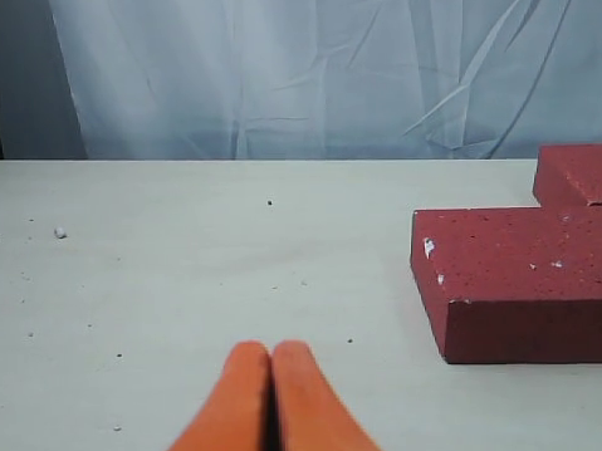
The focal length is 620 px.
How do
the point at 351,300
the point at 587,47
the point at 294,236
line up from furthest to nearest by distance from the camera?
the point at 587,47, the point at 294,236, the point at 351,300

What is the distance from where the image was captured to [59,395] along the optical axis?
0.38 m

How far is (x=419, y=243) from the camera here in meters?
0.46

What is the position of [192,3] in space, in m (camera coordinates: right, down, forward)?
(-0.122, -0.251, 0.696)

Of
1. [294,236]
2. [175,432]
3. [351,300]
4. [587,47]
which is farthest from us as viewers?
[587,47]

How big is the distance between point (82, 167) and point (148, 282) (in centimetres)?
27.0

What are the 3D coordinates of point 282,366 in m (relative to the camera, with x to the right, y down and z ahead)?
(-0.003, 0.023, 0.103)

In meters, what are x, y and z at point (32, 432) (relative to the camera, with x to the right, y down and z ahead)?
(-0.157, 0.121, 0.355)

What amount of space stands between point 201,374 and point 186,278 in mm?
116

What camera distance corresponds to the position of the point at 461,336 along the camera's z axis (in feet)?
1.29

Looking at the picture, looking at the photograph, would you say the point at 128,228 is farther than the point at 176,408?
Yes

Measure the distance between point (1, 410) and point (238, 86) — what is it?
0.47 meters

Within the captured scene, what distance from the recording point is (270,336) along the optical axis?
0.43 metres

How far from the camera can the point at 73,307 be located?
1.513ft

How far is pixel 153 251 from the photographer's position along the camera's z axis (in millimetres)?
530

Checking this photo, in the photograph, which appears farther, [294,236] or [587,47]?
[587,47]

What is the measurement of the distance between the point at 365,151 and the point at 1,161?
1.422ft

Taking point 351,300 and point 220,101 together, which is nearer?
point 351,300

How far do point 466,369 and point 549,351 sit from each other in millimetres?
52

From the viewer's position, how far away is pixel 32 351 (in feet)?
1.37

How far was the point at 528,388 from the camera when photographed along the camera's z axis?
385mm

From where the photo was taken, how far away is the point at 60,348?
0.42m

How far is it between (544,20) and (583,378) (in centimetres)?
44.0
